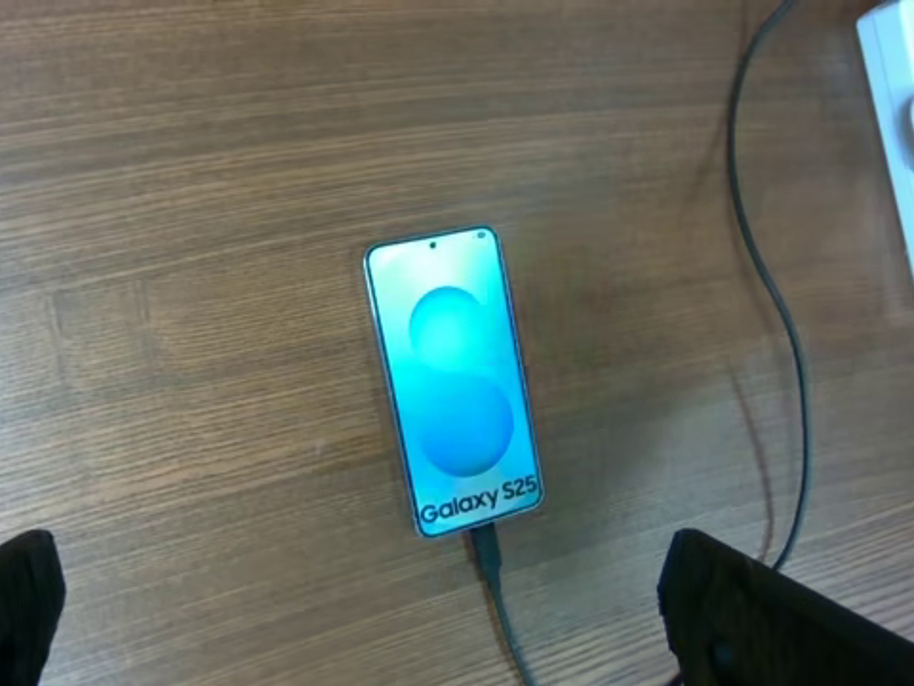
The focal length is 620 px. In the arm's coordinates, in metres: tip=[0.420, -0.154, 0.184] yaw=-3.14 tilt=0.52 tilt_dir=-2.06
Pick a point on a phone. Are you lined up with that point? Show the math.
Phone: at (435, 275)
Going straight down, the gripper lands at: (252, 415)
Error right in the picture: about 0.086 m
Error up in the picture: about 0.068 m
Picture right, in the arm's axes = (cos(yaw), sin(yaw)) = (cos(-3.14), sin(-3.14)) = (-1.000, -0.002)
Picture up, in the arm's axes = (-sin(yaw), cos(yaw)) = (0.002, -1.000)
Move = error right * picture right + error up * picture up = 0.086 * (-1.000, -0.002) + 0.068 * (0.002, -1.000) = (-0.086, -0.068) m
New position = tip + move = (0.420, -0.154) + (-0.086, -0.068) = (0.334, -0.222) m
Length of the move = sqrt((-0.086)^2 + (-0.068)^2) = 0.110 m
Lined up (within 0.02 m)? 0.110 >= 0.02, so no
